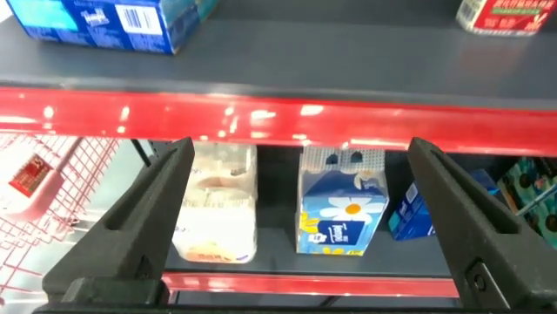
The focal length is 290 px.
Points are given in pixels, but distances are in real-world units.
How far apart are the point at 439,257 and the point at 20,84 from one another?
0.70m

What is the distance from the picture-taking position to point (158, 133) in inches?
9.48

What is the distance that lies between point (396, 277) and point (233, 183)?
0.37 metres

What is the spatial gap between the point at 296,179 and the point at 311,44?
44.0 cm

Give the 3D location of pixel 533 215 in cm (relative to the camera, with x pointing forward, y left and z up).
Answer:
(60.4, -53.2, -12.1)

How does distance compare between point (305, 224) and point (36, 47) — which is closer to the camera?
point (36, 47)

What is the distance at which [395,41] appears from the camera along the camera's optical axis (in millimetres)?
317

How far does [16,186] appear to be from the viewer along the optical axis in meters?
0.54

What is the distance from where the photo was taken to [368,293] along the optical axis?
567 millimetres

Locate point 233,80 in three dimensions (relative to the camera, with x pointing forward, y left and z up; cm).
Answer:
(25.4, 4.0, 6.8)

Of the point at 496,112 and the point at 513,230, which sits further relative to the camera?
the point at 496,112

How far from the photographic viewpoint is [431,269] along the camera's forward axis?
0.57m

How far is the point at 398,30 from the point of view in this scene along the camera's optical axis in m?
0.34

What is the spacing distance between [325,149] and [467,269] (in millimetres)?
361

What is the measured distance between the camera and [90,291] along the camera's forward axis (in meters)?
0.06

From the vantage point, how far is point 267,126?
0.24 meters

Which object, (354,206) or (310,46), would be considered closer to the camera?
(310,46)

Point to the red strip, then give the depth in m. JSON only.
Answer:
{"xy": [262, 110], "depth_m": 0.239}
